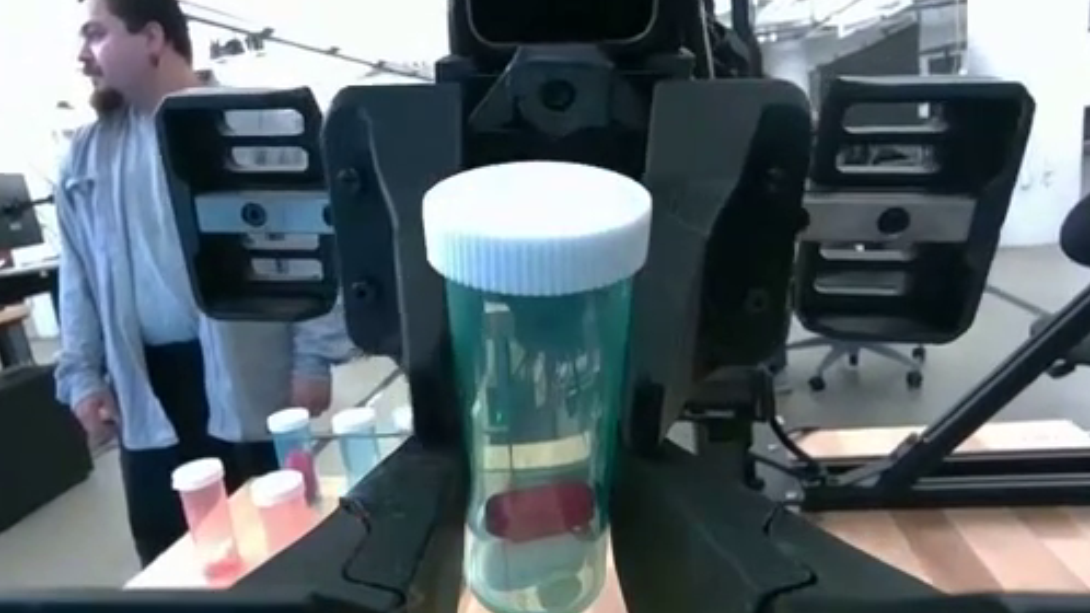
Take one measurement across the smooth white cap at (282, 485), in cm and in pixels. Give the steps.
Physical size ≈ 2.8 cm
Endpoints: (250, 496), (304, 478)
Apparent size = √((304 - 250)² + (496 - 478)²) = 57 px
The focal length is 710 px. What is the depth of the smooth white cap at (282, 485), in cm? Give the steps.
Depth = focal length · physical size / apparent size = 710 · 2.8 / 57 = 34.9 cm
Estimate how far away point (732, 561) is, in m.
0.065
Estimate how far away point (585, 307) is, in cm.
8.0
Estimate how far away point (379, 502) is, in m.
0.075
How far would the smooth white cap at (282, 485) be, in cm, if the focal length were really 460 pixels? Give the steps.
Depth = focal length · physical size / apparent size = 460 · 2.8 / 57 = 22.6 cm
